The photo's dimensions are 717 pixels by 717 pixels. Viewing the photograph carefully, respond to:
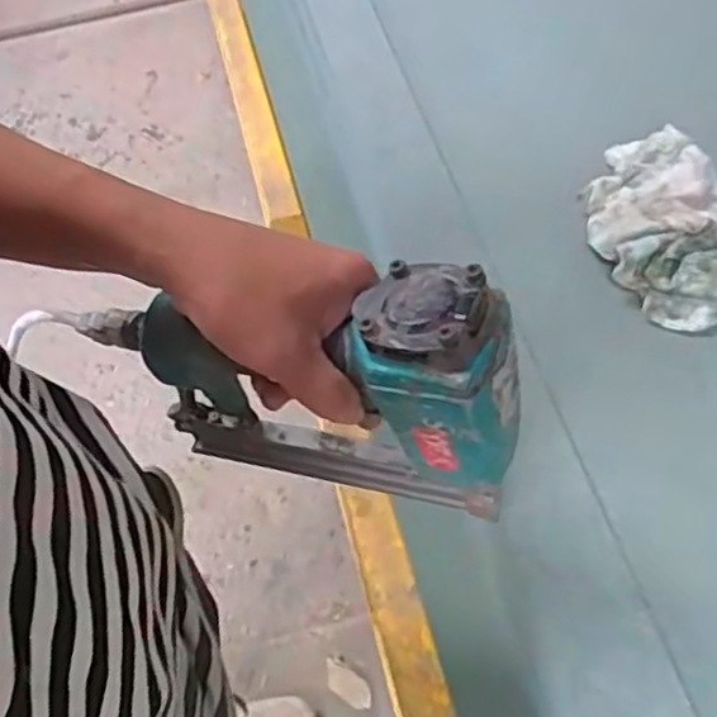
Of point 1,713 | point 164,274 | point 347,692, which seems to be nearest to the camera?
point 1,713

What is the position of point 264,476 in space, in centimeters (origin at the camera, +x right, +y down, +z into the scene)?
(-15.8, 19.6, 133.6)

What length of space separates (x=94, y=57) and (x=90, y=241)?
1.993m

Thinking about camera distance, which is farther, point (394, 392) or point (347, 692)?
point (347, 692)

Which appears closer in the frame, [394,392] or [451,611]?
[394,392]

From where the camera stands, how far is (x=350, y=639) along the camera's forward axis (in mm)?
1219

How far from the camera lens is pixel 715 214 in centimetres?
57.8

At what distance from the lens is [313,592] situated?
126.3 cm

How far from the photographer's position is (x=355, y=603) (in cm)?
125.0

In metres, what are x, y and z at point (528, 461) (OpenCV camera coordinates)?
(0.109, 0.065, 0.517)

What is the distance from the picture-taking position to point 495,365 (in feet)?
1.105

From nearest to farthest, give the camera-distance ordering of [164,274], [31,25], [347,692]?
1. [164,274]
2. [347,692]
3. [31,25]

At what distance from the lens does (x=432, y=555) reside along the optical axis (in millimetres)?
706

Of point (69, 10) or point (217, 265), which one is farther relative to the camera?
point (69, 10)

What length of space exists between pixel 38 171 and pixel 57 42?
2.096 meters

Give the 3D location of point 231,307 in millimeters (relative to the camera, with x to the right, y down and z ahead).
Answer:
(-57, -23, 355)

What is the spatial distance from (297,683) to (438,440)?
932 mm

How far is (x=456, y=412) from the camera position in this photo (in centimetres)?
33.7

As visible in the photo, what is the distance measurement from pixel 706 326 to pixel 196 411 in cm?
35.4

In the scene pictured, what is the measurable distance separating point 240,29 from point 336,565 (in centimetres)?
81.3

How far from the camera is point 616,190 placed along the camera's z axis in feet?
1.988

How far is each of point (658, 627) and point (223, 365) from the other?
0.939ft

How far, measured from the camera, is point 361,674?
1.185m
